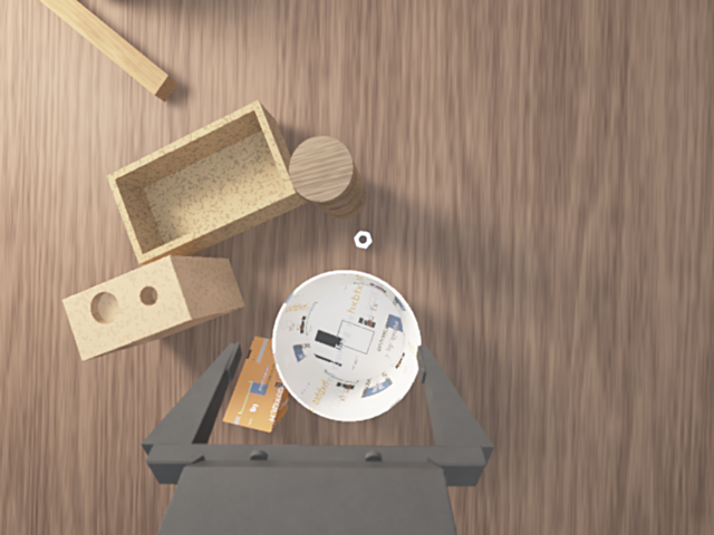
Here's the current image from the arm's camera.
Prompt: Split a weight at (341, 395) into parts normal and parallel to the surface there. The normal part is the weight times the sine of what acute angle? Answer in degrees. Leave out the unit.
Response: 15

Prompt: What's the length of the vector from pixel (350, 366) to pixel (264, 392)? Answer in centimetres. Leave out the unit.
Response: 7.5

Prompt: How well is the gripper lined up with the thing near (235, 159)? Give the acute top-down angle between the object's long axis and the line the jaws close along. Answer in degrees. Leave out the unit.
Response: 23

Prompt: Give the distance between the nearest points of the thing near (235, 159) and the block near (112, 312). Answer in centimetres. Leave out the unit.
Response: 1.6

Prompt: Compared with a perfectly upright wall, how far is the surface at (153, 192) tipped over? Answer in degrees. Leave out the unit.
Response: 89

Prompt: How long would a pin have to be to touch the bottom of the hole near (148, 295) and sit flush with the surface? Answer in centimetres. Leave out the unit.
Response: 1.2

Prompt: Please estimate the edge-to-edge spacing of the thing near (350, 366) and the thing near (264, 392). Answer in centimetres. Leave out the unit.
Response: 1.2

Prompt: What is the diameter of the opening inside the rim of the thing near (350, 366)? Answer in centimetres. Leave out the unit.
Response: 10.4

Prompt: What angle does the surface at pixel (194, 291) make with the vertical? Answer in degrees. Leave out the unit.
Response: 0

